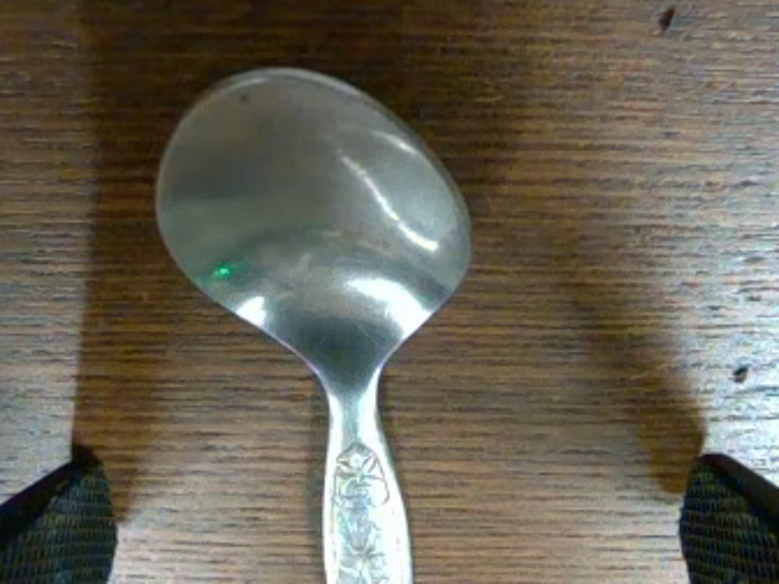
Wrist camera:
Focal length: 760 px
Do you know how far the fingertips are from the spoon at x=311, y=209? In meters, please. 0.044 meters
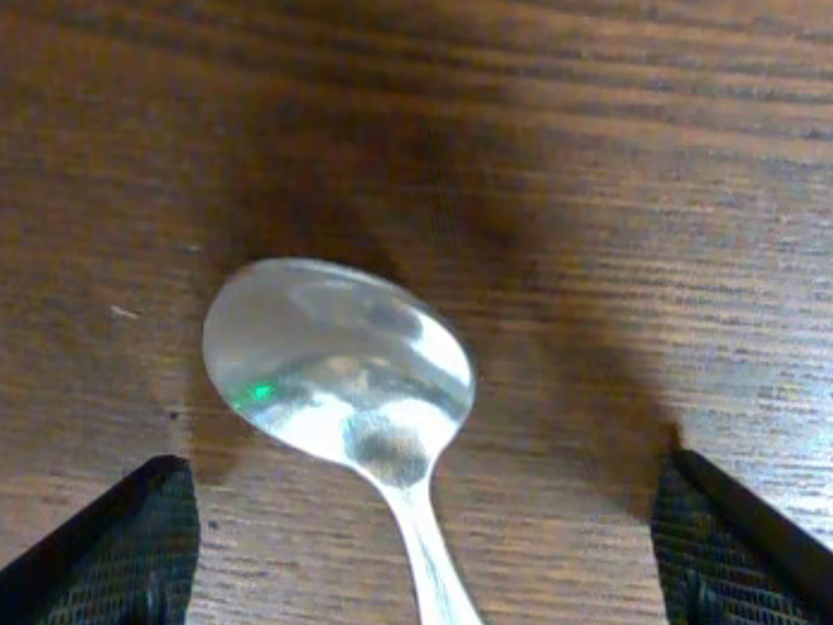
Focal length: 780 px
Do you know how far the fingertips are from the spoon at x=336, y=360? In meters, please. 0.021 meters
